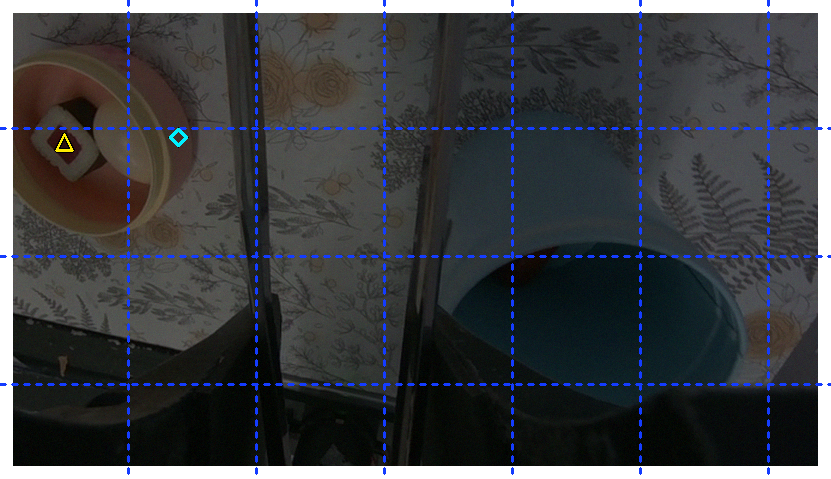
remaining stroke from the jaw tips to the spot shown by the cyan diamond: 17.3 cm
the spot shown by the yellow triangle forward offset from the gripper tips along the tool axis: 18.2 cm
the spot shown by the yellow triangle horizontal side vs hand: left
